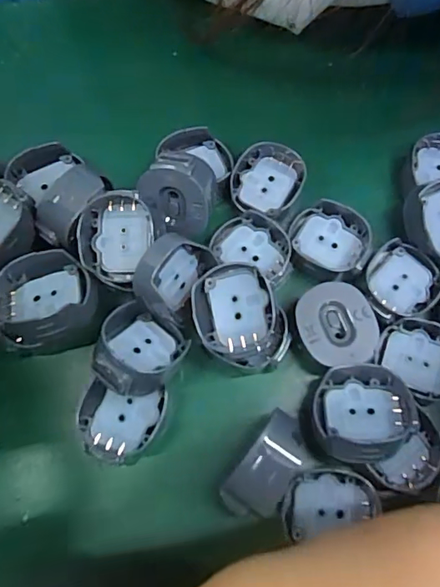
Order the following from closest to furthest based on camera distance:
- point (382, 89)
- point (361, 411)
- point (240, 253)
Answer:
1. point (361, 411)
2. point (240, 253)
3. point (382, 89)

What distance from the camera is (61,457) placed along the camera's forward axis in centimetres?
16.3

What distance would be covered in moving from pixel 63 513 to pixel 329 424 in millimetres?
85

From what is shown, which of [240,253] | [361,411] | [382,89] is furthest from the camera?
[382,89]

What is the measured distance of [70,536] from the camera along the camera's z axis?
0.509 ft

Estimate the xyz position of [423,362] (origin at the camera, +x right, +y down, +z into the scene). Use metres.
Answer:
(0.066, 0.022, 0.158)

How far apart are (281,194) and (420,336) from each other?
0.068 metres

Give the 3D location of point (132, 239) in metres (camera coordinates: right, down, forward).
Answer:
(-0.028, -0.018, 0.161)

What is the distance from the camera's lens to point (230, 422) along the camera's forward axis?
16.6 centimetres

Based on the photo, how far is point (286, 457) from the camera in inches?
5.25

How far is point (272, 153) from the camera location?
0.180 m

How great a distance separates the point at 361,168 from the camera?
0.191 m

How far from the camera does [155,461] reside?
0.164 meters

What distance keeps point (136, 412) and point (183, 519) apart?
36mm

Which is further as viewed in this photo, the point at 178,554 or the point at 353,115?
the point at 353,115

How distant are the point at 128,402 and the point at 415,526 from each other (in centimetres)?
9.9

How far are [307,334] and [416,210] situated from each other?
0.056 metres

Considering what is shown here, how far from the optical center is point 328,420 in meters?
0.144

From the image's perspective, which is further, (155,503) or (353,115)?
(353,115)

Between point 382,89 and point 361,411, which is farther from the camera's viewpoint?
point 382,89

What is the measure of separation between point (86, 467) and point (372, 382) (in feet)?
0.307

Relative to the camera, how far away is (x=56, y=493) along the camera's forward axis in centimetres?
15.9

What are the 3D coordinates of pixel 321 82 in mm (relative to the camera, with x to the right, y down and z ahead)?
(42, -88, 201)
